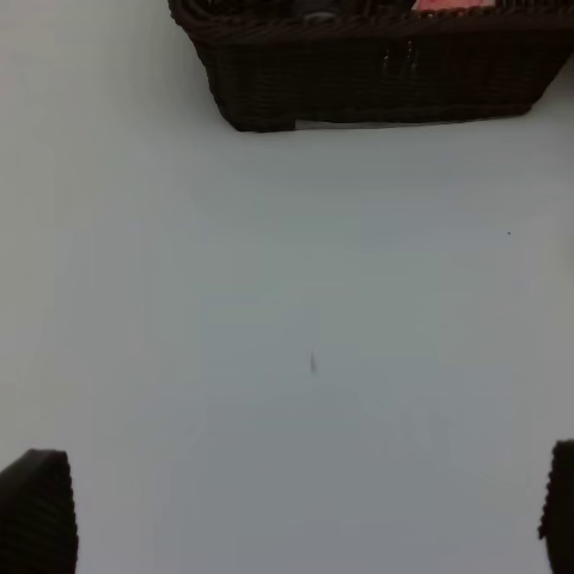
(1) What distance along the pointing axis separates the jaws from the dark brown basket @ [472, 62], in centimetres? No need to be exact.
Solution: 42 cm
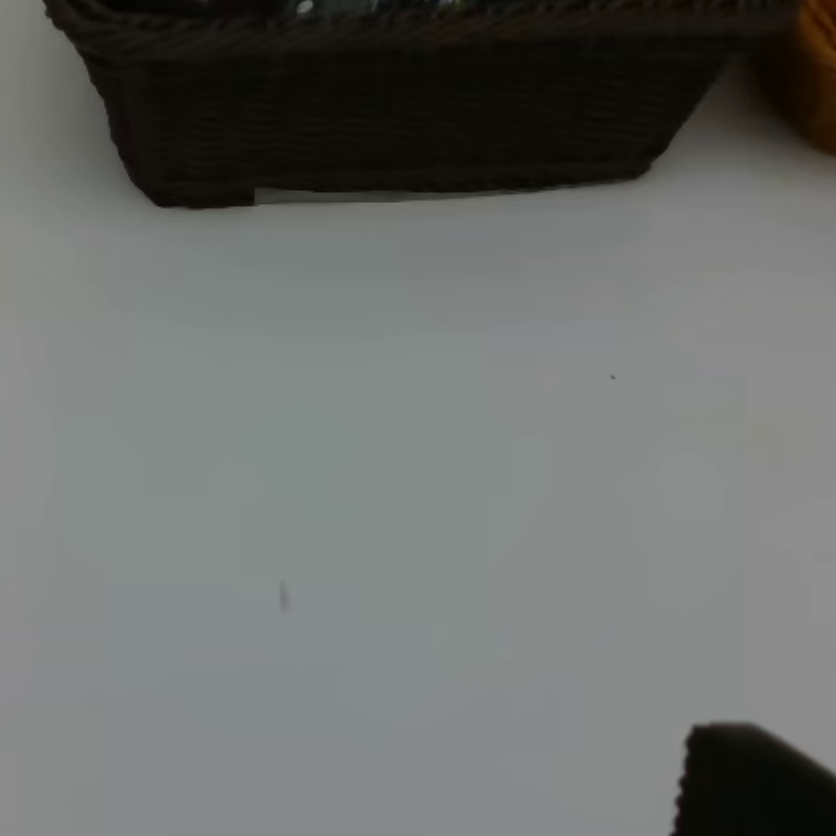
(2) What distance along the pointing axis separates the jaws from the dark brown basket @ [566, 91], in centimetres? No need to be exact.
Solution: 42 cm
